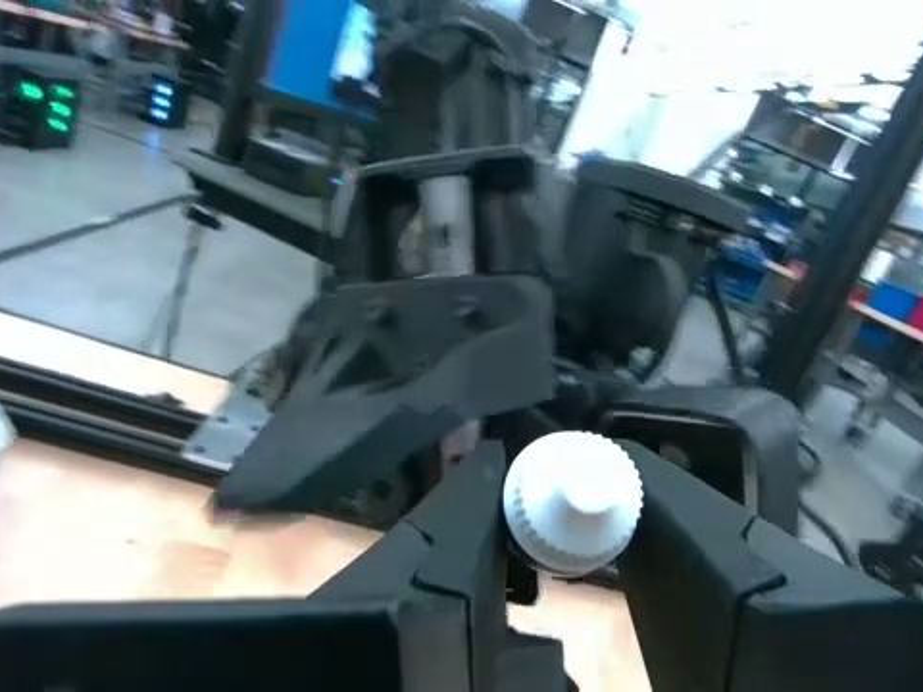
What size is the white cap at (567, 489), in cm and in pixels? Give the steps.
Physical size ≈ 1.9 cm
Endpoints: (542, 439), (605, 565)
Size in pixels = √((605 − 542)² + (565 − 439)²) = 141 px
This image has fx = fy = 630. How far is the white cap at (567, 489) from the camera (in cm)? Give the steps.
Depth = focal length × physical size ÷ size in pixels = 630 × 1.9 ÷ 141 = 8.5 cm
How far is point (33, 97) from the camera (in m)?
3.938
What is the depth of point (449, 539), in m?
0.070
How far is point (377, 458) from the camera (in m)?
0.114
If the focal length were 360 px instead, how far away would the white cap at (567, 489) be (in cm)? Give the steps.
Depth = focal length × physical size ÷ size in pixels = 360 × 1.9 ÷ 141 = 4.9 cm
